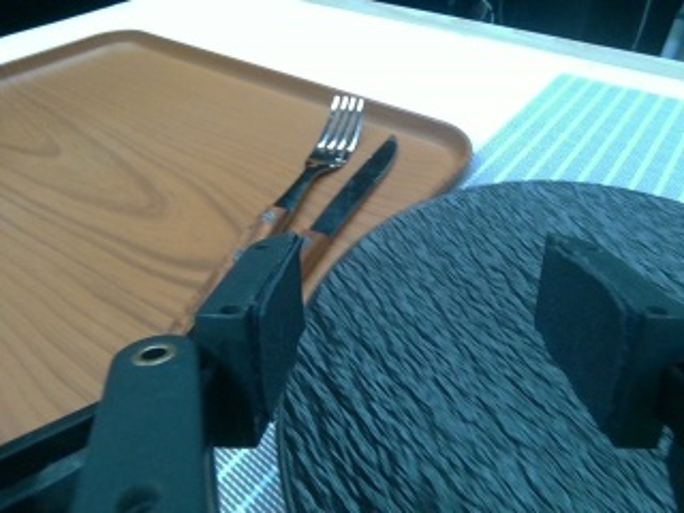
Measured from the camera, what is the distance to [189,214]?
0.829ft

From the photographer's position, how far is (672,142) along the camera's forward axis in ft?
0.882

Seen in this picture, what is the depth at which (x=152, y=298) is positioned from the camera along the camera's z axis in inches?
8.31

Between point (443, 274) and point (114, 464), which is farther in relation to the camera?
point (443, 274)

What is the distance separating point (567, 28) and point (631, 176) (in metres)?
1.530

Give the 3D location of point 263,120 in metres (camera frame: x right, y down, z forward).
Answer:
(-0.052, -0.093, 0.323)

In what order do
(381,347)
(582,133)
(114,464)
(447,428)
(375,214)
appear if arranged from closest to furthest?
(114,464) < (447,428) < (381,347) < (375,214) < (582,133)

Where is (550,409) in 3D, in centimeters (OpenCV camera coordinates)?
(6.9, 5.0, 14.7)

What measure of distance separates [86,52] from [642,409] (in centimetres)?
50.1

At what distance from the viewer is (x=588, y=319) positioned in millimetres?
82

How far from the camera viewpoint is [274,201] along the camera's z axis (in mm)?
255

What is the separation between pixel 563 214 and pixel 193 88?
0.292 metres

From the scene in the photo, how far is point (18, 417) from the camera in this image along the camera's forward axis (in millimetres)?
174

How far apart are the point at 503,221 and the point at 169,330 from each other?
146 mm

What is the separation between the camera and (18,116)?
35.3 cm

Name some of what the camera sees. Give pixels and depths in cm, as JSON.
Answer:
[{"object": "knife", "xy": [360, 187], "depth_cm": 25.0}, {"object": "orange wooden tray", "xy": [69, 161], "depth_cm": 30.2}, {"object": "dark round textured plate", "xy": [680, 234], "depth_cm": 18.5}, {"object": "fork", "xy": [325, 146], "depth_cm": 28.5}]

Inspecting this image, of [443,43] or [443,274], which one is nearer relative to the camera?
[443,274]

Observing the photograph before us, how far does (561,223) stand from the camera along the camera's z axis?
201 millimetres
